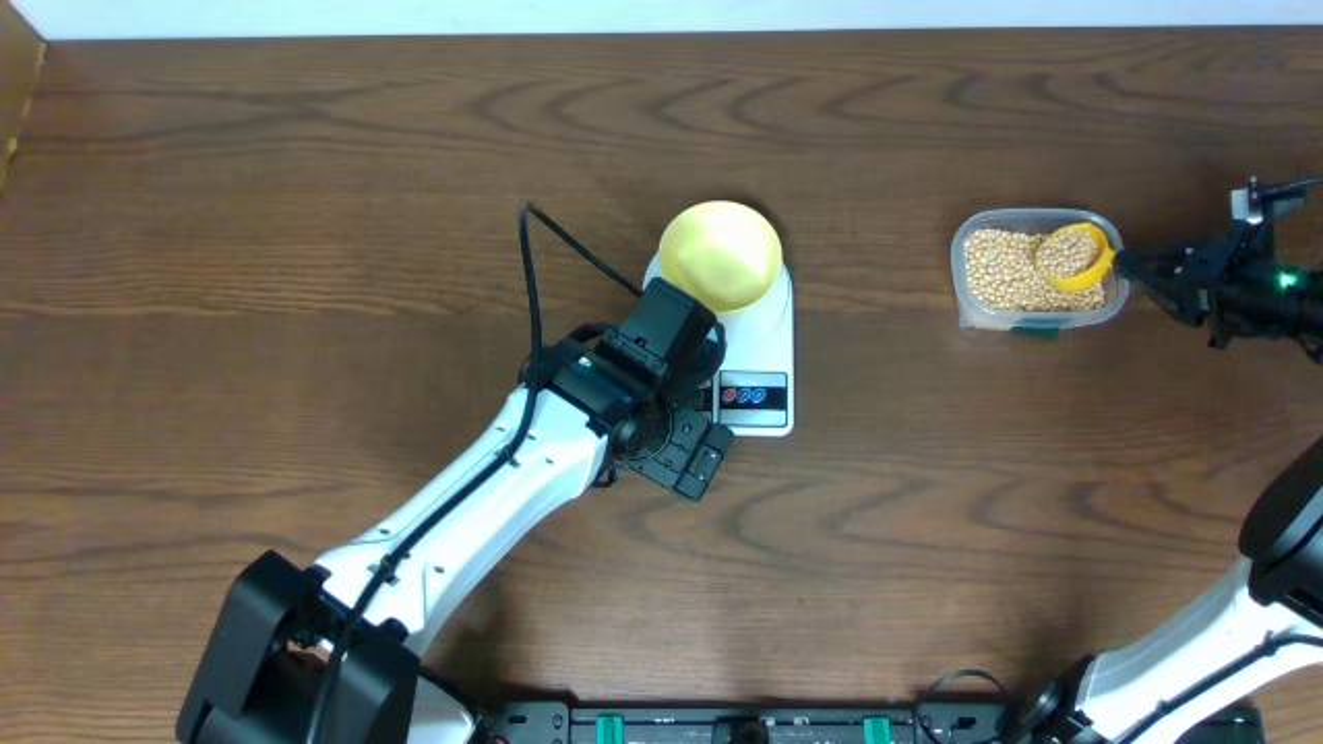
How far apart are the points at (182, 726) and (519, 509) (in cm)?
18.8
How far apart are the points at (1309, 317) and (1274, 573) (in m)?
0.297
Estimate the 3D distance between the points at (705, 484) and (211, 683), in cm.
40.5
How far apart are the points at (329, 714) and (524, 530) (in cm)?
14.9
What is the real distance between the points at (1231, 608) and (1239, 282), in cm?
31.3
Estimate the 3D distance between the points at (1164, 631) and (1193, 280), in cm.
28.4
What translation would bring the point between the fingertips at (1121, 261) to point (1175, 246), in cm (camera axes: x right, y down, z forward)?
2.9, -0.8, -3.5
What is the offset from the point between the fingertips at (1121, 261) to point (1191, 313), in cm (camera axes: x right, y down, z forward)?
2.8, 5.0, -6.2
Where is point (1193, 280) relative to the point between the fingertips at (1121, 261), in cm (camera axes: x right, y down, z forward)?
1.1, 2.6, -9.5
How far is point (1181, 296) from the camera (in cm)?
76.7
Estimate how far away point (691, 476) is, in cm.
76.0
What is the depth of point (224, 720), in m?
0.444
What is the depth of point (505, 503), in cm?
49.9
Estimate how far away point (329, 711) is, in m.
0.418
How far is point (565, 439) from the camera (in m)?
0.540
